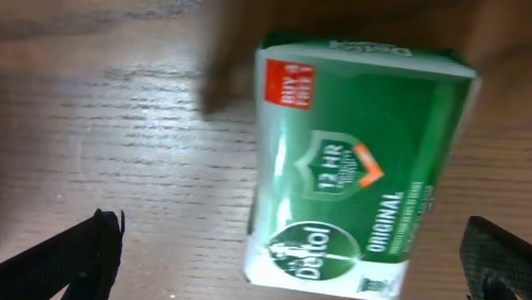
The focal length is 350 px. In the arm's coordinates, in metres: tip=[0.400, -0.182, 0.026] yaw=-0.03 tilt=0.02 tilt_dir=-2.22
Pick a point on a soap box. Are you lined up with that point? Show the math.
Soap box: pixel (357, 170)
Where the gripper would land: (289, 223)
Gap right in the image: about 0.018 m
Gap up in the image: about 0.020 m
Image right, in the arm's axes = (cos(yaw), sin(yaw)) = (cos(-0.03), sin(-0.03)) = (1.000, -0.030)
Image up, in the arm's axes = (-sin(yaw), cos(yaw)) = (0.030, 1.000)
Move = gap right * image right + gap up * image up = 0.018 * (1.000, -0.030) + 0.020 * (0.030, 1.000) = (0.019, 0.019) m
New position = tip + move = (0.400, -0.182) + (0.019, 0.019) = (0.419, -0.163) m
Length of the move = sqrt(0.019^2 + 0.019^2) = 0.027 m
Lined up (within 0.02 m)? 0.027 >= 0.02, so no
